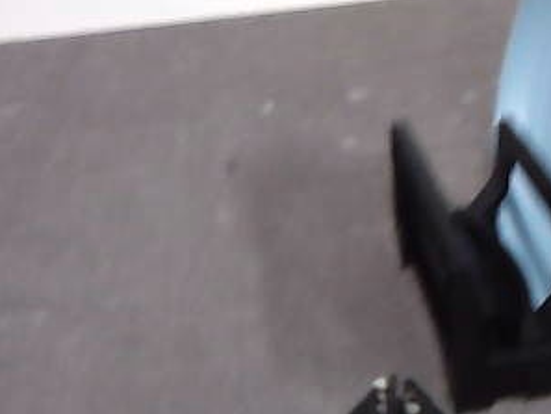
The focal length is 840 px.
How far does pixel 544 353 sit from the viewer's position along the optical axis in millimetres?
325

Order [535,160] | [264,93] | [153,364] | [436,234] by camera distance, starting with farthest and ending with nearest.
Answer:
[264,93], [153,364], [535,160], [436,234]

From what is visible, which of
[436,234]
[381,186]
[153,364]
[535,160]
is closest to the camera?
[436,234]

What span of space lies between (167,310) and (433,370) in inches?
5.37

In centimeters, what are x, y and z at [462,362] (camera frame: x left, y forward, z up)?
(-7.3, 32.3, -6.1)

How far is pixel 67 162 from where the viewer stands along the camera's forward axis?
0.57 meters

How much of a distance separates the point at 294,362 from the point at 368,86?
0.29m

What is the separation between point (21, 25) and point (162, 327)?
0.46 m

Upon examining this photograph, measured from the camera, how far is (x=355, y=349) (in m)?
0.38

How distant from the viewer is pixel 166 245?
1.537ft

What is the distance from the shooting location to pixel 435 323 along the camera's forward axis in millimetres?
377

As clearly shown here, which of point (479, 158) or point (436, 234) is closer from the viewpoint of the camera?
point (436, 234)

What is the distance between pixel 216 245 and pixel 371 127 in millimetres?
152

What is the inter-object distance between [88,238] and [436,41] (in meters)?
0.33

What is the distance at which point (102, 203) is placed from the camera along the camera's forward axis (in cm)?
51.7

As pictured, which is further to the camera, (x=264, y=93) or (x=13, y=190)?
(x=264, y=93)

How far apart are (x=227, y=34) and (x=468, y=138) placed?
28.1 centimetres

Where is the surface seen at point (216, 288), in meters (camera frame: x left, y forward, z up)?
(0.029, 0.429, -0.041)

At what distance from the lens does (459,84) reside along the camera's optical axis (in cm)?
59.2

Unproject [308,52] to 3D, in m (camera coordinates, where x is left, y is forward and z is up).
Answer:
(-0.027, 0.677, 0.122)

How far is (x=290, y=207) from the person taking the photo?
48.5cm

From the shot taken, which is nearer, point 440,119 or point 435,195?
point 435,195

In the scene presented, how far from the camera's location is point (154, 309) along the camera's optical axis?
422mm
